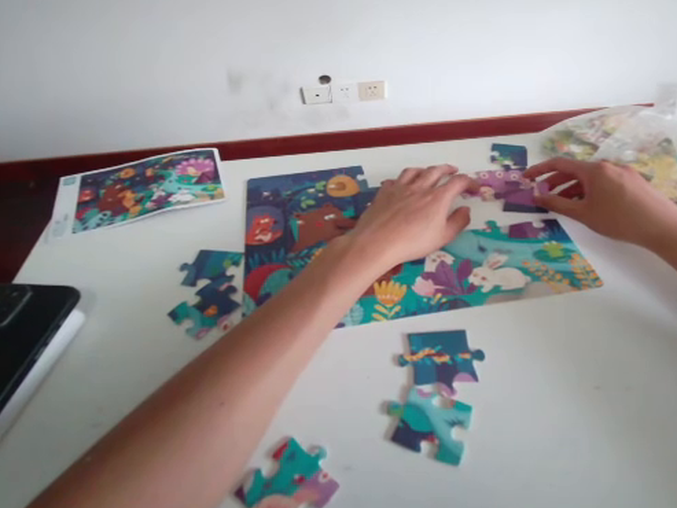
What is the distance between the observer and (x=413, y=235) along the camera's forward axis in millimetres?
361

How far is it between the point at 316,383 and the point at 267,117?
46.82 inches

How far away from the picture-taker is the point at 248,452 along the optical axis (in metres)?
0.319

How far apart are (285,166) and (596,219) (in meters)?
0.339

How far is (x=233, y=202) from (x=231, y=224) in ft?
0.122

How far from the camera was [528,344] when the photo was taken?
0.356 m

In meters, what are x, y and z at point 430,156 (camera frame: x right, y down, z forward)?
(0.112, -0.154, 0.495)

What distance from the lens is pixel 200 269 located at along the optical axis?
0.434 metres

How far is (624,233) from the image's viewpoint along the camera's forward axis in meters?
0.333

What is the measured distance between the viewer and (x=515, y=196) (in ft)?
1.386

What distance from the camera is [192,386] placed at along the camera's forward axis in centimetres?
30.3

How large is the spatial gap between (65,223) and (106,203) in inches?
1.76

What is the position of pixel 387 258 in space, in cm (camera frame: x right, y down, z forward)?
(4.0, 0.3, 34.9)

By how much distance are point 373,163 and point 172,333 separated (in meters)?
0.294

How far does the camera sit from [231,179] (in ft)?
1.645

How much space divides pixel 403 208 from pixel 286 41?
42.93 inches

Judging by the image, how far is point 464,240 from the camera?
1.360ft

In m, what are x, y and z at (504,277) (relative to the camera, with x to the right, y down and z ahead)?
(0.149, 0.026, 0.389)
